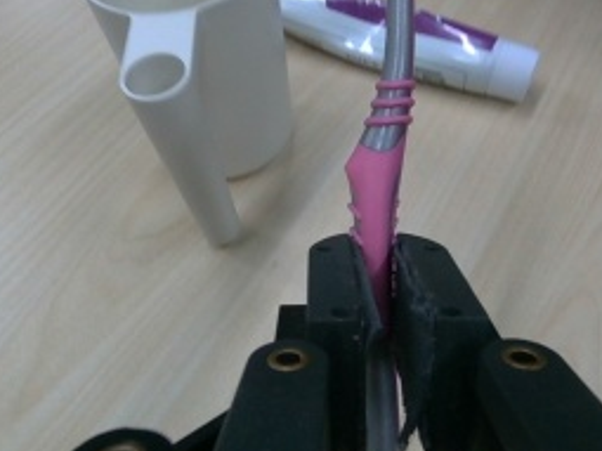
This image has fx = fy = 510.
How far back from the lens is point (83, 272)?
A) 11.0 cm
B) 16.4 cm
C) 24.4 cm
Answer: C)
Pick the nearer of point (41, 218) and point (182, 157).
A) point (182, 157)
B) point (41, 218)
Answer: A)
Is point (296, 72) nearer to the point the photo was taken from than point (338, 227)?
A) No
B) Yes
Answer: A)
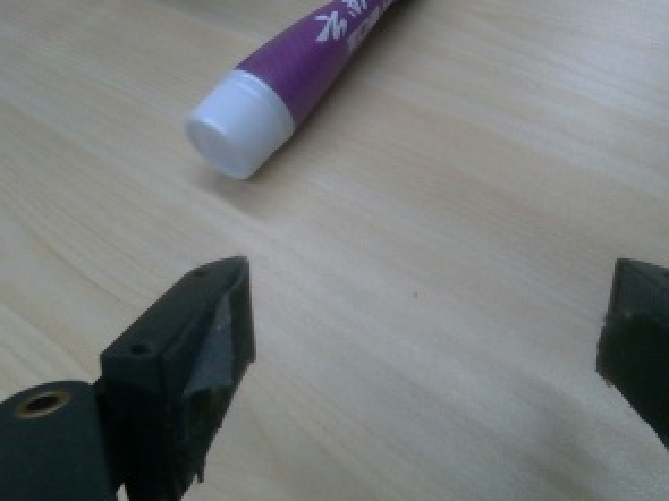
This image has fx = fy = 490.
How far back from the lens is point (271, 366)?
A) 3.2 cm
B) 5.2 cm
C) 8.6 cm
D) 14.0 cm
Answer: D)
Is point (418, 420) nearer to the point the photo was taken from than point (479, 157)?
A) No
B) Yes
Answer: B)
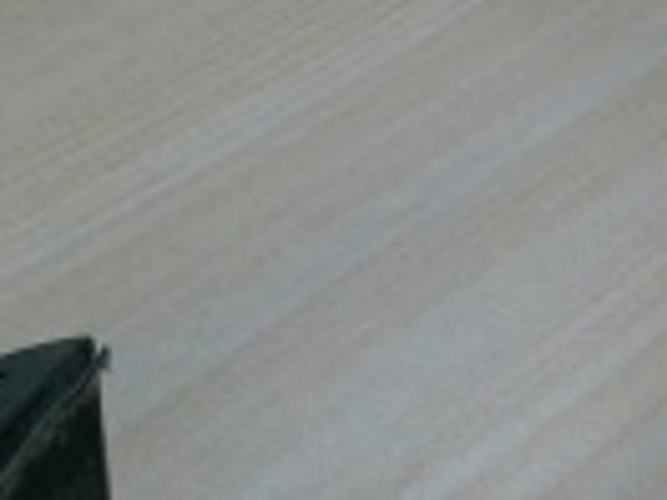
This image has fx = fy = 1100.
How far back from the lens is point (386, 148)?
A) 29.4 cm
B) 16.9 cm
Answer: B)
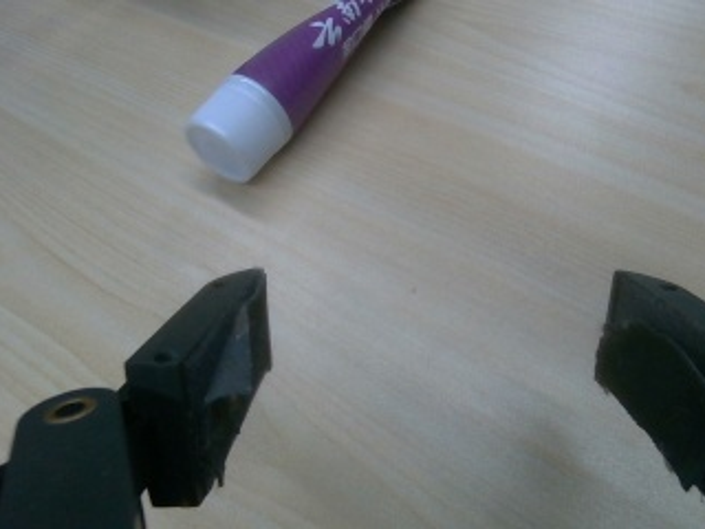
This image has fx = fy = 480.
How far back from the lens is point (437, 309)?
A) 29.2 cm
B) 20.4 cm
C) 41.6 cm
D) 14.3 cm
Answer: D)
